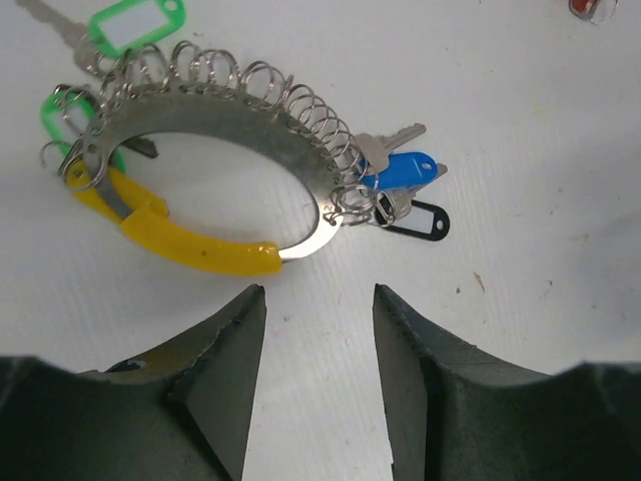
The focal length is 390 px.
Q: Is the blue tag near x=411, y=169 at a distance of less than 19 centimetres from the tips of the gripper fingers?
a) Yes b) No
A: a
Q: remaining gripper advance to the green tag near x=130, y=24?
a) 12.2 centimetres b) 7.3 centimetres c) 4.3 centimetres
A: a
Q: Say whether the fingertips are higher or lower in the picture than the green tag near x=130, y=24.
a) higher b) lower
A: b
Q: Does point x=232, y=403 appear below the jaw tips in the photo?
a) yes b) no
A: a
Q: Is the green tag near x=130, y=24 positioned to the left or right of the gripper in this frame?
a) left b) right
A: a
